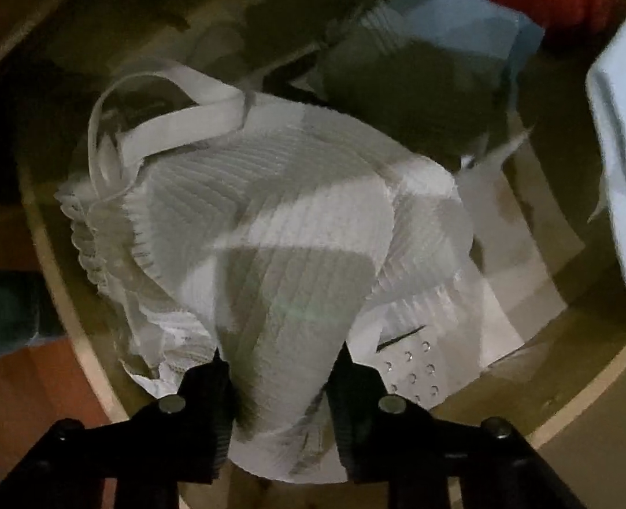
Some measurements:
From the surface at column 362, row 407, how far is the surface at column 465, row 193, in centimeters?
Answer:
14.2 cm
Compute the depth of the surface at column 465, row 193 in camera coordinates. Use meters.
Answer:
0.182 m
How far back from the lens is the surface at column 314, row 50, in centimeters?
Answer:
18.6 cm
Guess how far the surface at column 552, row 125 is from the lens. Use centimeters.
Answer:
18.0 cm
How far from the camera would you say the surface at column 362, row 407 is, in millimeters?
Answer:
82 mm
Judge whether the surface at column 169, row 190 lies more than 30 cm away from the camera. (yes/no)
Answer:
no
